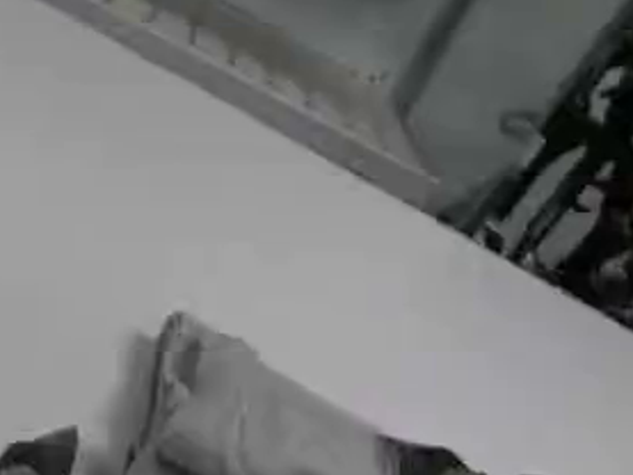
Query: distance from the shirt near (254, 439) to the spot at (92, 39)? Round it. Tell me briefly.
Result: Just about 40 cm.
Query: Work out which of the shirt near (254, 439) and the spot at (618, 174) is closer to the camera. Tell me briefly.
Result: The shirt near (254, 439), I think.
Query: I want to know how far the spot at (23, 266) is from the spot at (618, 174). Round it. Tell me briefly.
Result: Somewhere around 100 cm.
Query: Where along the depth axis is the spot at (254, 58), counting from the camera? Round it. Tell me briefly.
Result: Depth: 109 cm.
